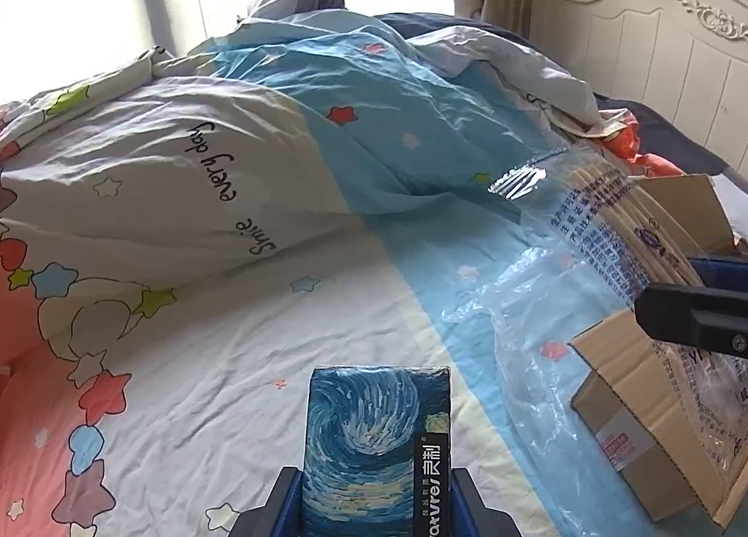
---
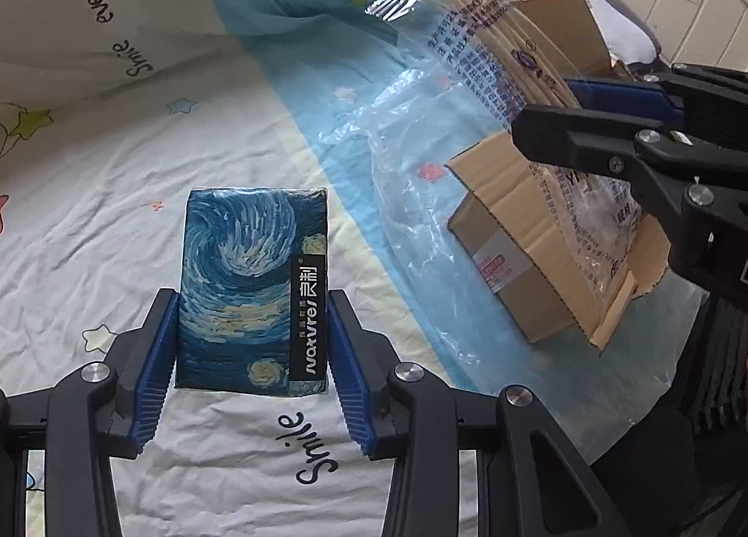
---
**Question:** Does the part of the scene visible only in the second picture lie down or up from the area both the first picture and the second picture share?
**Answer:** Down.

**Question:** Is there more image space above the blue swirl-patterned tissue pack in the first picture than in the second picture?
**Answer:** Yes.

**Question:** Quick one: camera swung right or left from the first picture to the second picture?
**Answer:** Right.

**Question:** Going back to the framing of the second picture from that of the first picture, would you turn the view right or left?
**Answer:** Right.

